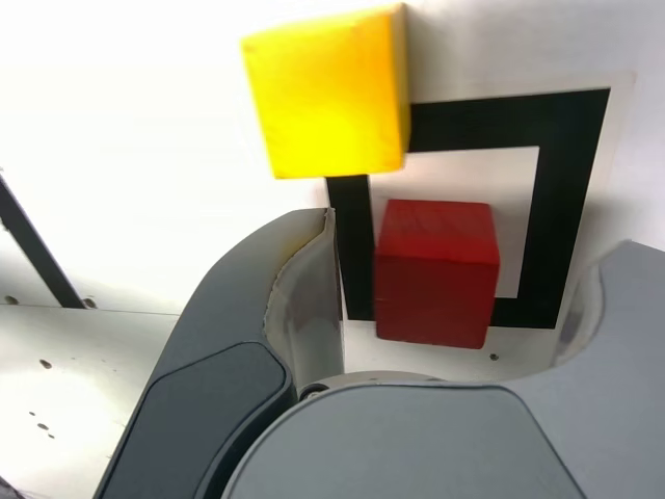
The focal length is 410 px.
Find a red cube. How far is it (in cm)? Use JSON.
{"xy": [437, 250], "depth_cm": 13.8}
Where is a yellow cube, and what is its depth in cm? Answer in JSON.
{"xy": [326, 77], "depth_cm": 10.4}
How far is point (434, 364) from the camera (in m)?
0.216
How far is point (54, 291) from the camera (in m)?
0.252
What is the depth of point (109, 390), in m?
0.310
